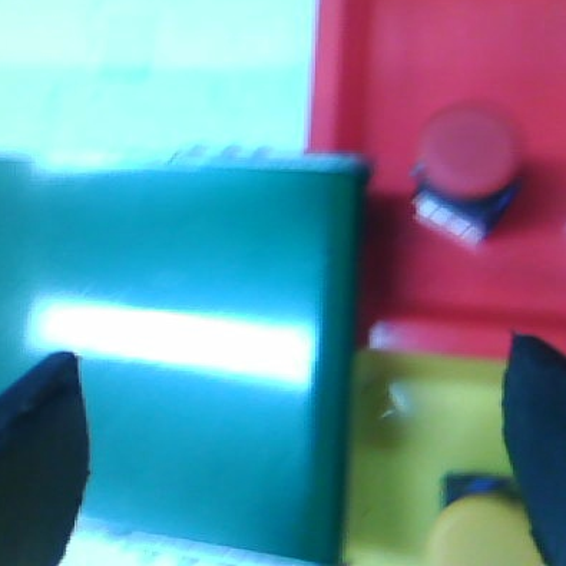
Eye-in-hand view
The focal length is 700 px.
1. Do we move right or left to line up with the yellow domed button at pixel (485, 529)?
That's right.
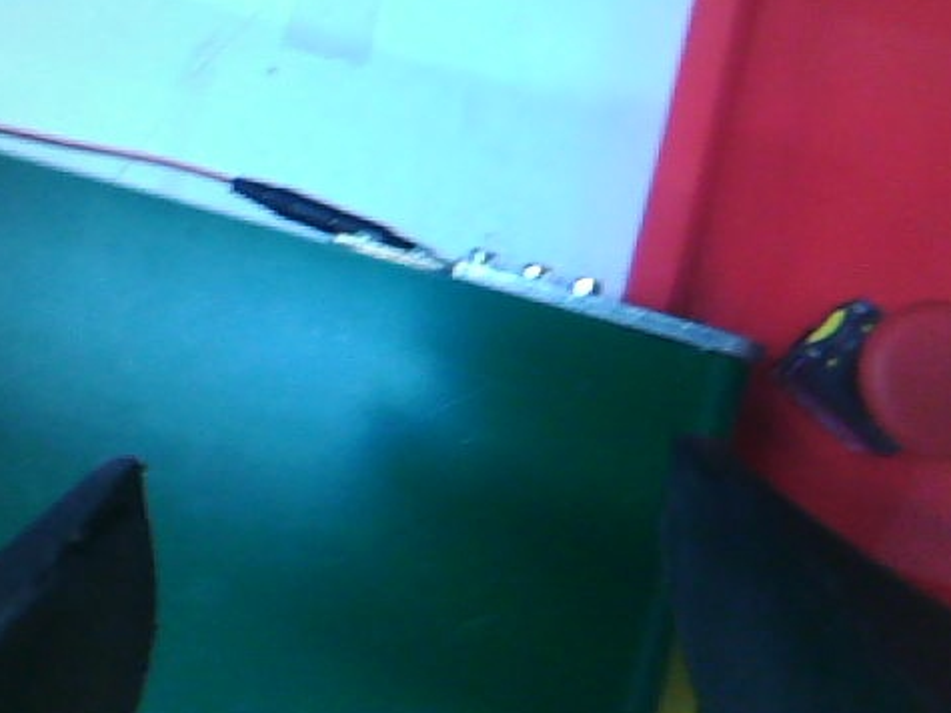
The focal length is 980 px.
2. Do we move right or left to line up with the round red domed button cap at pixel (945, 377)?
That's right.
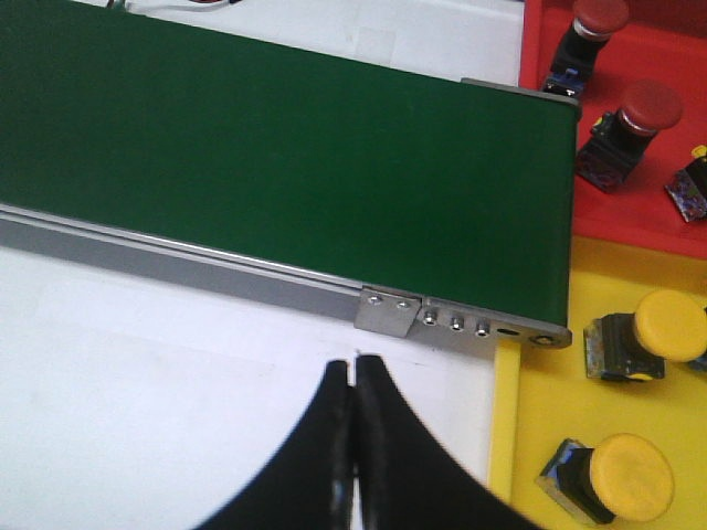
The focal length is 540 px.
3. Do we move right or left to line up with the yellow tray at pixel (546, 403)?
That's right.
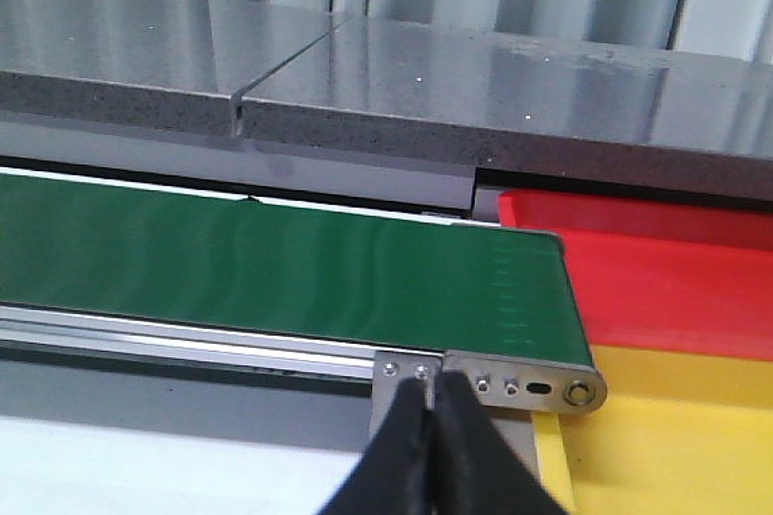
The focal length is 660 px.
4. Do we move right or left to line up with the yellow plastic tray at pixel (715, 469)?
That's right.
